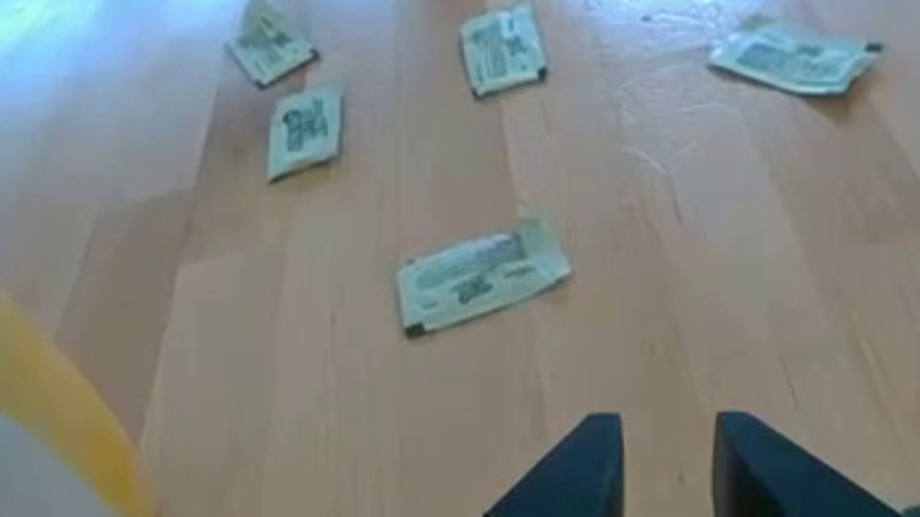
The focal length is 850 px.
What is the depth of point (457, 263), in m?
0.313
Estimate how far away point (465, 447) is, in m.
0.263
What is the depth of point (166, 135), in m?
0.409
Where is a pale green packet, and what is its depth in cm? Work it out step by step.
Location: (488, 271)
Opposite edges: (401, 305), (558, 245)
Size in pixels = √((558 − 401)² + (305 − 245)²) = 168 px
Actual size ≈ 6.1 cm
Distance = focal length × actual size ÷ size in pixels = 850 × 6.1 ÷ 168 = 30.9 cm
